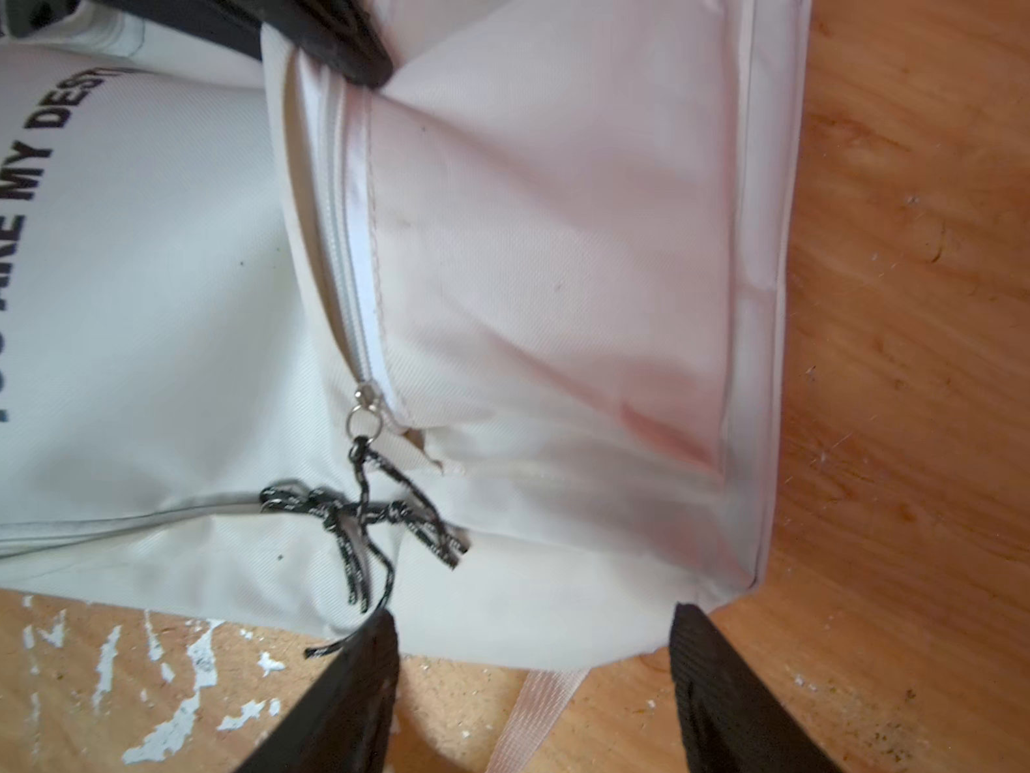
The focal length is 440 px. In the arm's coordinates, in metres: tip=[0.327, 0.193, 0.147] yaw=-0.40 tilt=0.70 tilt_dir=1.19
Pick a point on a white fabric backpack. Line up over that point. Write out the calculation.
White fabric backpack: at (491, 246)
Spot straight below the gripper: (545, 555)
Error right in the image ≈ -0.015 m
Error up in the image ≈ 0.094 m
Image right, in the arm's axes = (cos(yaw), sin(yaw)) = (cos(-0.40), sin(-0.40)) = (0.921, -0.389)
Image up, in the arm's axes = (-sin(yaw), cos(yaw)) = (0.389, 0.921)
Move = error right · image right + error up · image up = -0.015 · (0.921, -0.389) + 0.094 · (0.389, 0.921) = (0.023, 0.092) m
Goal = tip + move = (0.327, 0.193) + (0.023, 0.092) = (0.350, 0.285) m
Distance to move = √(0.023² + 0.092²) = 0.095 m
Lined up before moving (within 0.02 m)? 0.095 ≥ 0.02, so no
